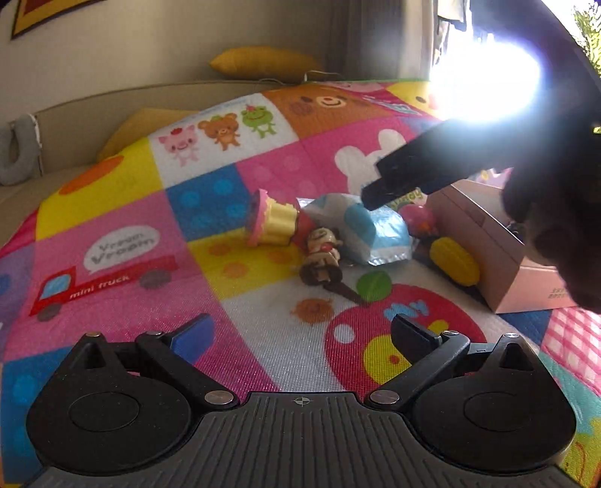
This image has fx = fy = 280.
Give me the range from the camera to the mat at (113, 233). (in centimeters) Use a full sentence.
The estimated depth of the mat at (113, 233) from the camera is 27.1 centimeters.
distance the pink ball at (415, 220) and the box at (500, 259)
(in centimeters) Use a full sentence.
Between the pink ball at (415, 220) and the box at (500, 259), the distance is 11.6 centimeters.
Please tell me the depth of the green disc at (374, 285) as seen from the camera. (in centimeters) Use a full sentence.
In this image, the depth of the green disc at (374, 285) is roughly 23.7 centimeters.
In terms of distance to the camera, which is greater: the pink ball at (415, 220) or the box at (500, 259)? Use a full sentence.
Of the pink ball at (415, 220) and the box at (500, 259), the one with the larger depth is the pink ball.
